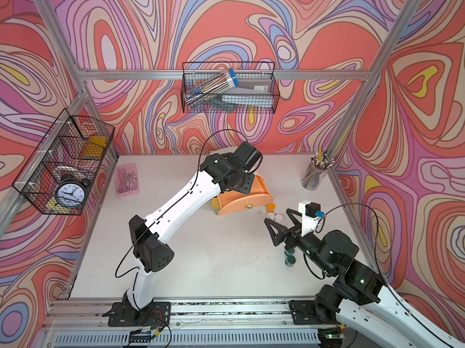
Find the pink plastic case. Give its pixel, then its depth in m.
(126, 181), 1.091 m
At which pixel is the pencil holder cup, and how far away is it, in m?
(320, 163), 0.969 m
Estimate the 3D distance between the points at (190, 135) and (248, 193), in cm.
60.6
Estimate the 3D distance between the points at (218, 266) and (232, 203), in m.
0.271
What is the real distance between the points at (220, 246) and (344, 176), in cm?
73.3
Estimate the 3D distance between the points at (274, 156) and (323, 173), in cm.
30.1
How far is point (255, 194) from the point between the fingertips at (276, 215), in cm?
10.1
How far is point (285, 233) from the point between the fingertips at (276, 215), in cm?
10.6
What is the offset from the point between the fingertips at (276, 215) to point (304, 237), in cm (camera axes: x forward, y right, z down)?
-9.1, 5.0, 4.2
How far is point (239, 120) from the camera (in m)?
1.116
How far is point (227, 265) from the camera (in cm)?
85.4
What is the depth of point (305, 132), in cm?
116.5
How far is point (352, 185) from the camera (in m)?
1.064
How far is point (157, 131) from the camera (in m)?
1.152
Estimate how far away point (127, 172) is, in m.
1.136
